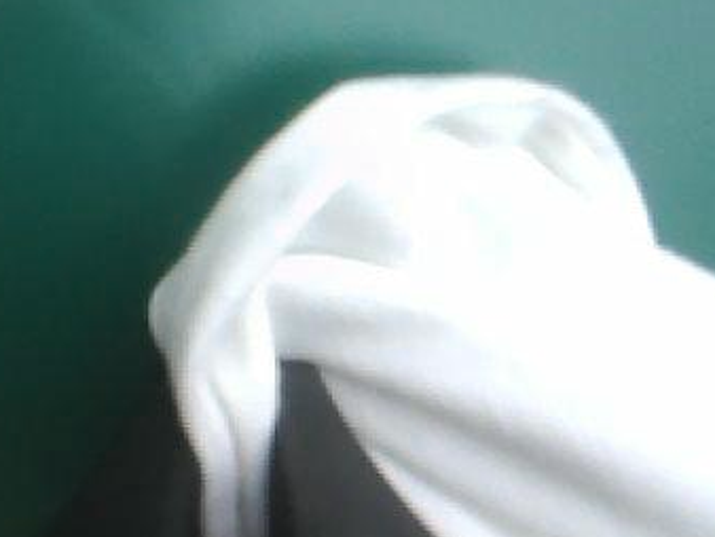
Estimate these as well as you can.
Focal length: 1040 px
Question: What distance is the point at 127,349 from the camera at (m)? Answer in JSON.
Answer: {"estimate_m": 0.121}

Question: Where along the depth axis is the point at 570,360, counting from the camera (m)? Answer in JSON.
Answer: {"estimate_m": 0.122}

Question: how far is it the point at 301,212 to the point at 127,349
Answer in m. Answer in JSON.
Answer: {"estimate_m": 0.027}

